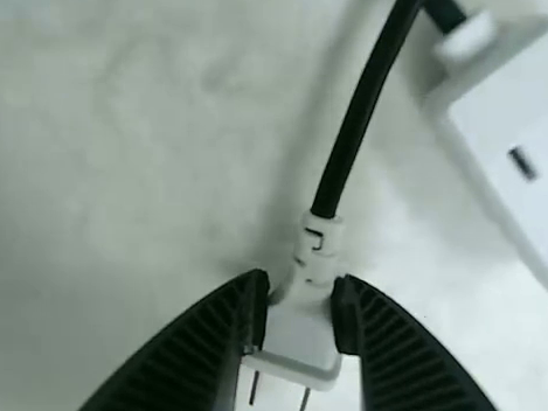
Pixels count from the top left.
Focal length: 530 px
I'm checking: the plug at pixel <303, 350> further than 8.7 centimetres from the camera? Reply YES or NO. YES
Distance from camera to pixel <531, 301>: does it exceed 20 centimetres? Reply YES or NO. NO
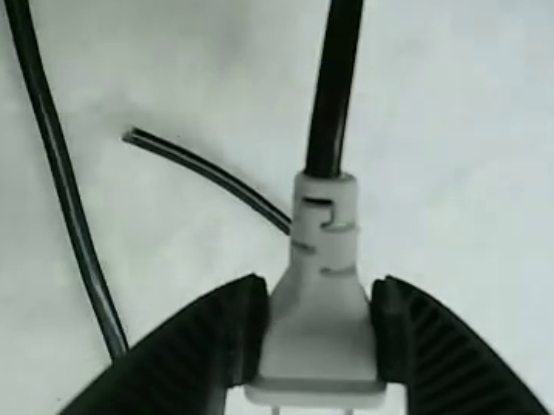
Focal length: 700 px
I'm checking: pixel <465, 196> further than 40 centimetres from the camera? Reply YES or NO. NO
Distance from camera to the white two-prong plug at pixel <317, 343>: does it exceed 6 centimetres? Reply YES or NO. YES
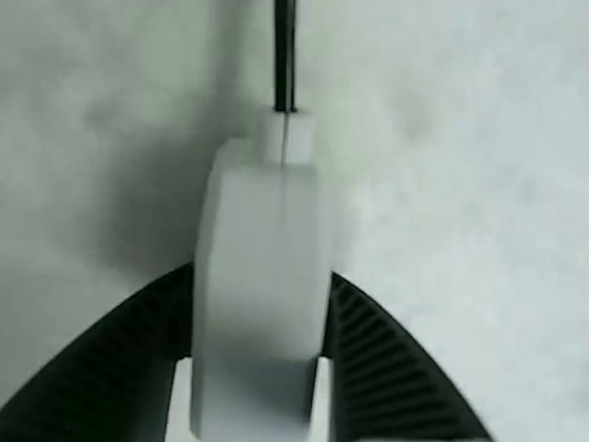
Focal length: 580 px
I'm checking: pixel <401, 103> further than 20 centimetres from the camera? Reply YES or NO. NO
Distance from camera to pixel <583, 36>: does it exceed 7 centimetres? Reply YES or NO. YES
